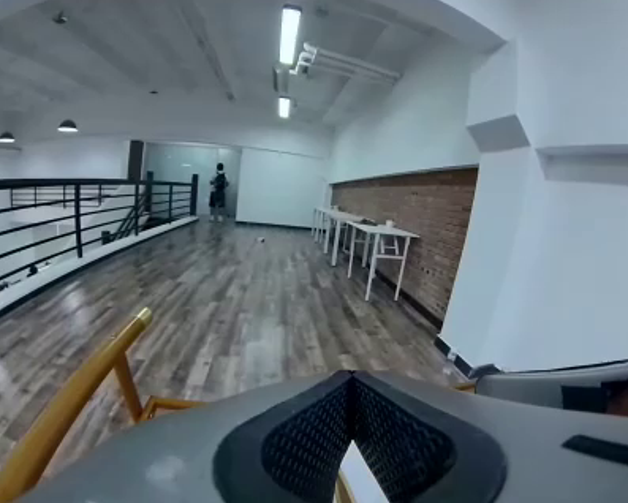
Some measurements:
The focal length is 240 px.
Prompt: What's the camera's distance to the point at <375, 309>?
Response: roughly 2.24 metres

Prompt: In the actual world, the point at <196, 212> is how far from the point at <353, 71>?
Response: roughly 4.52 metres

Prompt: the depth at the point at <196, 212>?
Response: roughly 5.52 metres

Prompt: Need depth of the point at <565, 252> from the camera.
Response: roughly 0.88 metres

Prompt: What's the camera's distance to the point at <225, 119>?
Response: roughly 4.96 metres

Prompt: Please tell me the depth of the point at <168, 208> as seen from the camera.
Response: roughly 4.82 metres

